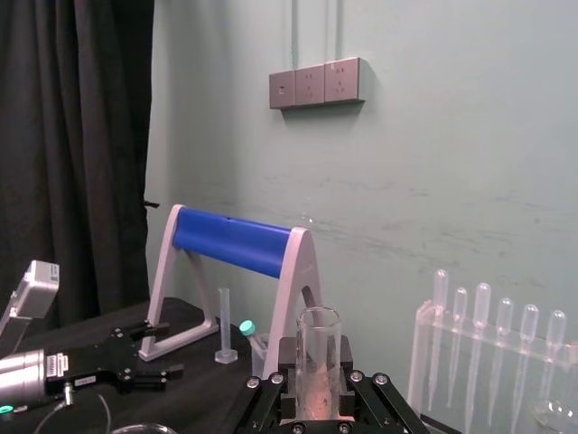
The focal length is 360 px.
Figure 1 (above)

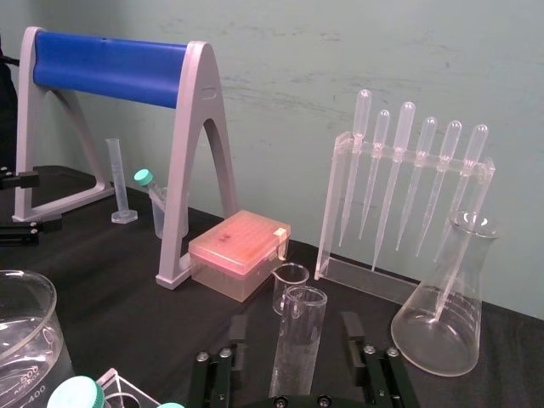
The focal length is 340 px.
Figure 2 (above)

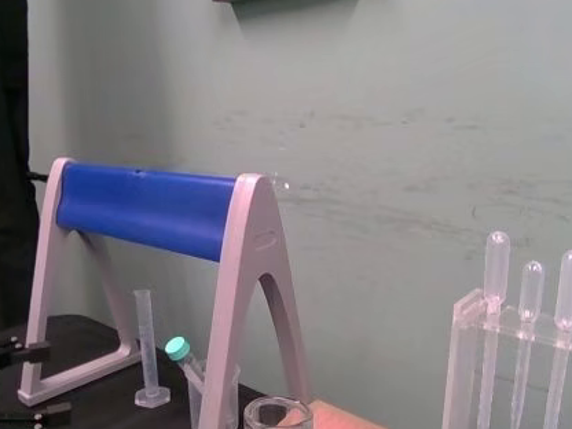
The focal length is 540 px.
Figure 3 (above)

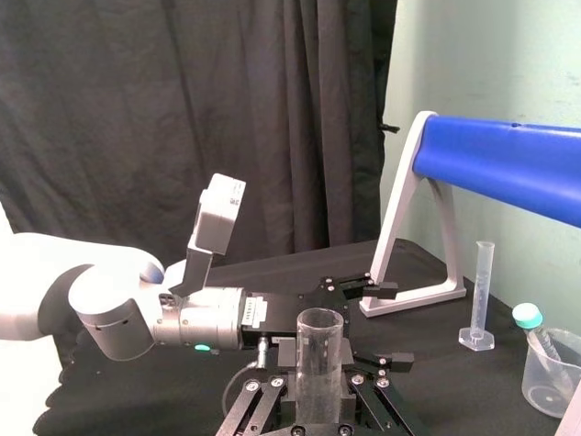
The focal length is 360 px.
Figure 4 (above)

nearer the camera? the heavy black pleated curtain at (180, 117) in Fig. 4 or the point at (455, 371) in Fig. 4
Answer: the point at (455, 371) in Fig. 4
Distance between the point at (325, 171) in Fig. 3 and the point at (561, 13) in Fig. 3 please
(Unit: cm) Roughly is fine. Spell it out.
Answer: thirty-five centimetres
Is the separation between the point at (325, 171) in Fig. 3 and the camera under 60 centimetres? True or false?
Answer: false
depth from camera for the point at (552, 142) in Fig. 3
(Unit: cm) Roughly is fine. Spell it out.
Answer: sixty-four centimetres
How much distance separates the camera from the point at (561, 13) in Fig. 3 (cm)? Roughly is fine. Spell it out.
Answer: sixty-two centimetres
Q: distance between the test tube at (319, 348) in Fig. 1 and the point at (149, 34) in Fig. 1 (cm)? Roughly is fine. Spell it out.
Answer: one hundred twenty-eight centimetres
